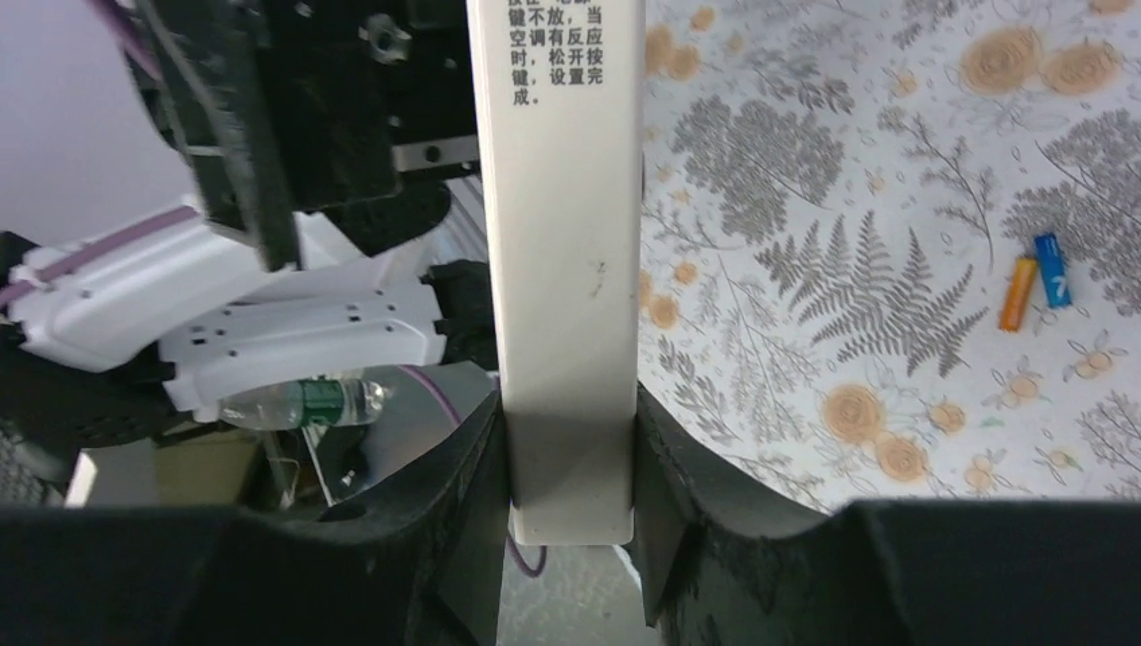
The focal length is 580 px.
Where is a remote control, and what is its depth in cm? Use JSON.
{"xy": [563, 269], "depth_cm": 11.2}
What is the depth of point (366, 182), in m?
0.197
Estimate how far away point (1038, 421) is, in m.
0.331
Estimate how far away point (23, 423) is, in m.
0.340
